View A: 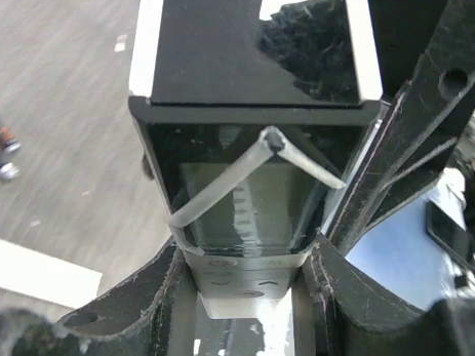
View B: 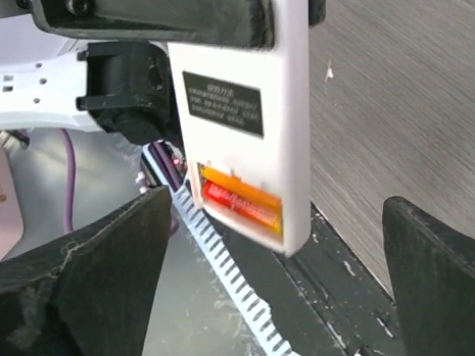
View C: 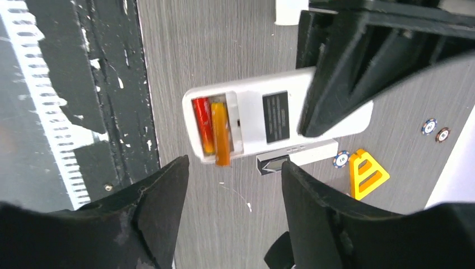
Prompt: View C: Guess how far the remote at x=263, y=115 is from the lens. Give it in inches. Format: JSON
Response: {"result_in": 6.4}

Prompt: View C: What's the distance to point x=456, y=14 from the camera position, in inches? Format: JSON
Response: {"result_in": 5.0}

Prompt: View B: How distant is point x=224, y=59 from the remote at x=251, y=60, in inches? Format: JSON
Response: {"result_in": 0.4}

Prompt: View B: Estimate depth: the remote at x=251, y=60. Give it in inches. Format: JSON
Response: {"result_in": 5.1}

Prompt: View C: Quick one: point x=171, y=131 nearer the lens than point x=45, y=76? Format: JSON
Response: {"result": false}

